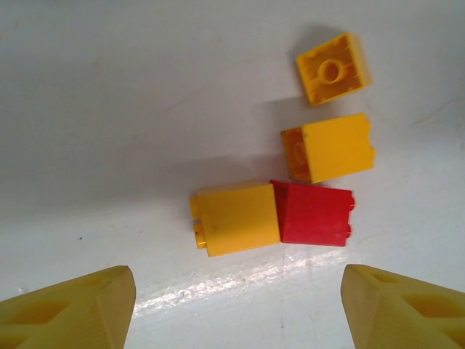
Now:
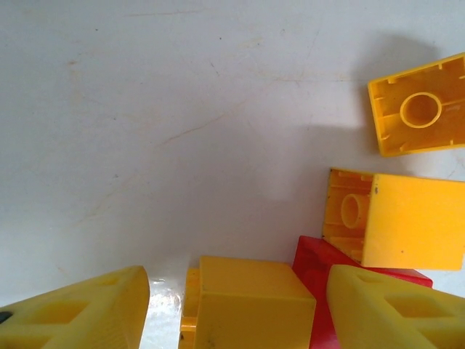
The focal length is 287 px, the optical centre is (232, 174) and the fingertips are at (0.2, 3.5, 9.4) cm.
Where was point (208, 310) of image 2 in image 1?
[207, 204]
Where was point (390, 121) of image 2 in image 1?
[316, 82]
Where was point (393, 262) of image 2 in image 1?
[329, 175]
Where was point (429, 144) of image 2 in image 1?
[338, 92]
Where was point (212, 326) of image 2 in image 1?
[212, 217]
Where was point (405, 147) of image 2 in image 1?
[325, 97]
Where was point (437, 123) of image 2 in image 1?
[341, 77]
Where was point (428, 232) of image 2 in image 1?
[345, 149]
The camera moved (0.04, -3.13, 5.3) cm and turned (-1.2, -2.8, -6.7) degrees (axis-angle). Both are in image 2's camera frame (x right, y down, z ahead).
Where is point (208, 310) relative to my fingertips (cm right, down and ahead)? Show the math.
In image 1: (207, 204)
Lens distortion: small
With the camera's turn undone = (207, 204) rotated by (1.2, 2.8, 6.7) degrees = (218, 196)
Parallax in y = 196 - 310 = -114 px
Pixels from centre = 196 - 174 = 22 px
Depth = (focal length * move down - pixels from centre * move ahead) / parallax = (287 * (-3.13) - 22 * 5.3) / (-114) = (-898.31 - 116.6) / (-114) = -1014.91 / (-114) = 8.9 cm
Right of the camera = (x - centre x) * depth / focal length = (208 - 232) * 8.9 / 287 = -0.7 cm
Down from the camera = (y - centre y) * depth / focal length = (310 - 174) * 8.9 / 287 = 4.2 cm
Offset = (right, down, depth) - fingertips = (-0.7, 4.2, 8.9) - (0.2, 3.5, 9.4) = (-0.9, 0.7, -0.5) cm
If I closed now, would that point be between the fingertips? yes
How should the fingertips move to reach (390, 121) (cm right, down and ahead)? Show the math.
In image 1: (316, 82)
Lens distortion: small
With the camera's turn undone = (316, 82) rotated by (1.2, 2.8, 6.7) degrees = (343, 85)
Parallax in x = 343 - 390 = -47 px
Pixels from centre = 343 - 232 = 111 px
Depth = (focal length * move right - pixels from centre * move ahead) / parallax = (287 * 0.04 - 111 * 5.3) / (-47) = (11.48 - 588.3) / (-47) = -576.82 / (-47) = 12.3 cm
Right of the camera = (x - centre x) * depth / focal length = (390 - 232) * 12.3 / 287 = 6.8 cm
Down from the camera = (y - centre y) * depth / focal length = (121 - 174) * 12.3 / 287 = -2.3 cm
Offset = (right, down, depth) - fingertips = (6.8, -2.3, 12.3) - (0.2, 3.5, 9.4) = (6.6, -5.8, 2.9) cm
If I closed now, would that point be between the fingertips? no
